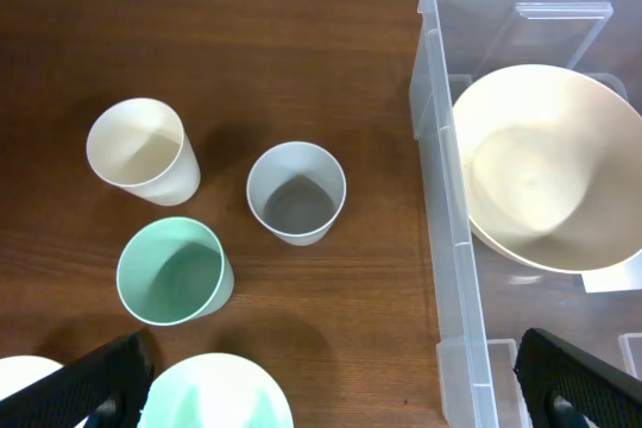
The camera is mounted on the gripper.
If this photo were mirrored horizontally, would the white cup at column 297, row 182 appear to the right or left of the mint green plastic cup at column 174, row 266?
Left
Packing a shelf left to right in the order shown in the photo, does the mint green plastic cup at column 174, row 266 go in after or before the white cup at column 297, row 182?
Before
